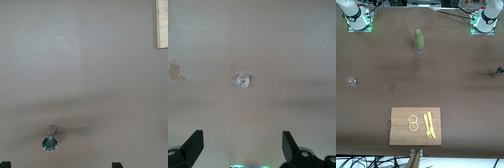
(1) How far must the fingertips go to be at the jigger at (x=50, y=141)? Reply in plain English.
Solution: The gap is 37.8 cm.
